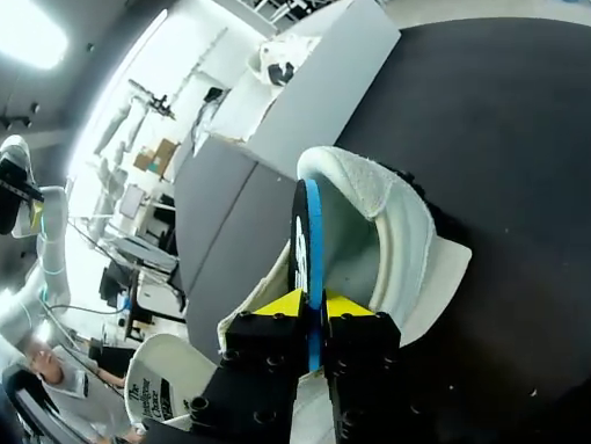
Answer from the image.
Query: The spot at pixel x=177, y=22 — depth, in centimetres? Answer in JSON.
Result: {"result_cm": 297.0}
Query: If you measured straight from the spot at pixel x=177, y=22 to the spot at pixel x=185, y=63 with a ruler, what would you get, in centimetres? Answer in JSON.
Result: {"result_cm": 90.6}
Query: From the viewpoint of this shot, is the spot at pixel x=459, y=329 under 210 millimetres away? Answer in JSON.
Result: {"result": true}
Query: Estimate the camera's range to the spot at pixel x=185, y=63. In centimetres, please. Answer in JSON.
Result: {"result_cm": 339.8}
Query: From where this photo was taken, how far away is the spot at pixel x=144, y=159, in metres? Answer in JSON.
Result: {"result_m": 3.491}
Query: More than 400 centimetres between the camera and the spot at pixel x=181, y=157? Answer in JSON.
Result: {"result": false}
